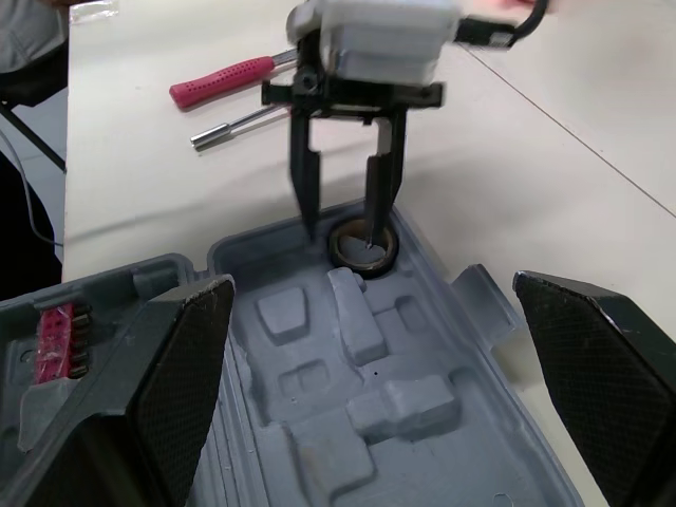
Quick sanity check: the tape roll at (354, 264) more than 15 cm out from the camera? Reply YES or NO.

YES

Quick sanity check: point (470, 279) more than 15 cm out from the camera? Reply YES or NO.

YES

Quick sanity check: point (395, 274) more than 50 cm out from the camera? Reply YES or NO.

NO

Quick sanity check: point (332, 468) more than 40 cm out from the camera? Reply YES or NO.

NO

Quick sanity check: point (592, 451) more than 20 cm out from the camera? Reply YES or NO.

NO

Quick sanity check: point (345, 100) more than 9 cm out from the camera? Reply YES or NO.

YES

